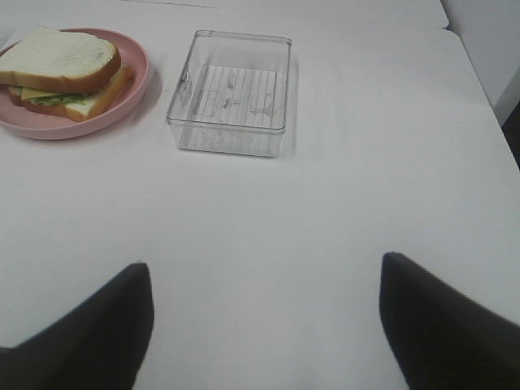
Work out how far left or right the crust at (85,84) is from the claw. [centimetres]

left by 19.3 centimeters

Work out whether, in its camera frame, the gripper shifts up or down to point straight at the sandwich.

up

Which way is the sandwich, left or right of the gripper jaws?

left

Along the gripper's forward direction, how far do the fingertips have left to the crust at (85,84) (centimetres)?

~38.3 centimeters

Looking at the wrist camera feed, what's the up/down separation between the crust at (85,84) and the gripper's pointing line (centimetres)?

up by 0.7 centimeters

